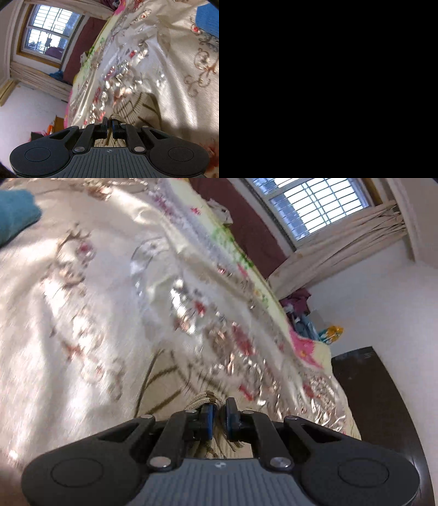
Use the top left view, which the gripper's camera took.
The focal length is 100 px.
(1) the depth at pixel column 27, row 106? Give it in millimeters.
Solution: Pixel column 27, row 106 sits about 1795mm away.
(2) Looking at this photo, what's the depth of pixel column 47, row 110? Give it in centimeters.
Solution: 206.5cm or so.
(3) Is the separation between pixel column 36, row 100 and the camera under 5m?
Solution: yes
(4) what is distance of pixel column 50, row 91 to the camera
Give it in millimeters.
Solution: Its depth is about 2250mm.
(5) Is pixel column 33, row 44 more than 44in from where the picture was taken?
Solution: yes
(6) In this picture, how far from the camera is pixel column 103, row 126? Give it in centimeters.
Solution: It's roughly 9.7cm from the lens.
